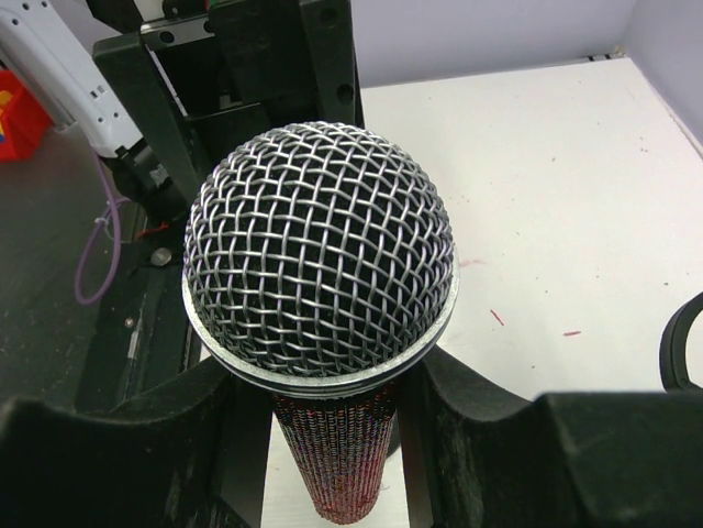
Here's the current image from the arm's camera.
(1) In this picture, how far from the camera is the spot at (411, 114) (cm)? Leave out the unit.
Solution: 72.2
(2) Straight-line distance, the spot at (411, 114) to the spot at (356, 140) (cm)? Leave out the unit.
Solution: 68.9
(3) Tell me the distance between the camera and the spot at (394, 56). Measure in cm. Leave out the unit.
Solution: 77.6
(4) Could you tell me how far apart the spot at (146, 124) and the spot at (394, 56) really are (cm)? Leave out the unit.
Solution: 68.6
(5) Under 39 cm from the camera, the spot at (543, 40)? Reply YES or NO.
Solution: NO
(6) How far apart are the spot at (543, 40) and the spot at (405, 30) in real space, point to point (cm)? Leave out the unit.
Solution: 25.5
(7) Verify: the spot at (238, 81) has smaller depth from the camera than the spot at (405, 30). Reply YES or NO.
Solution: YES
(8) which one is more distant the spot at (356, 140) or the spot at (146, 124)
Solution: spot at (146, 124)
